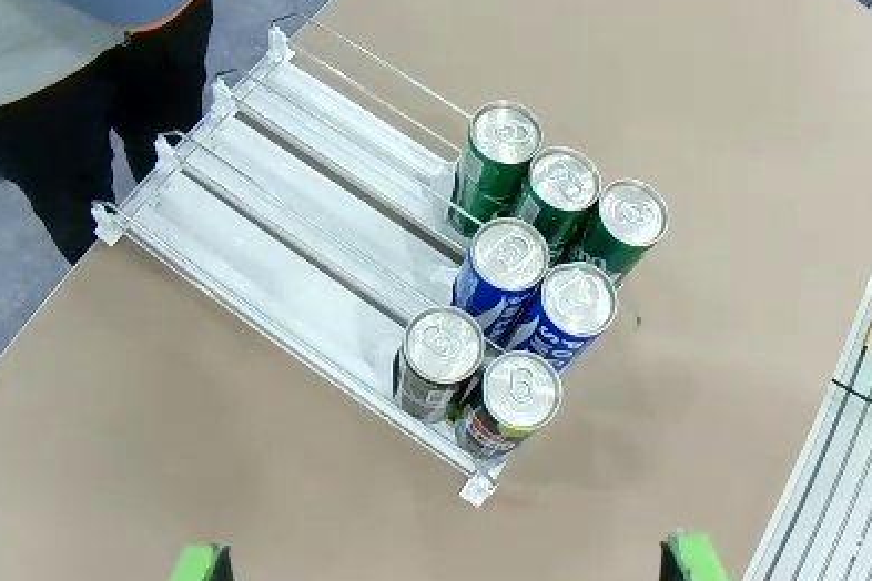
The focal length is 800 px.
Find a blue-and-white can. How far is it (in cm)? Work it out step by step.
Position in the image: (571, 309)
Edges: (544, 358), (596, 267)
Span in the image = sqrt((596 - 544)**2 + (358 - 267)**2) = 105 px
Actual span ~ 7.0 cm
Distance from the camera = focal length * actual span / span in the image = 800 * 7.0 / 105 = 53.3 cm
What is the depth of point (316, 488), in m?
0.580
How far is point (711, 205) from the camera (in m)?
0.722
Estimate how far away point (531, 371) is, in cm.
50.4
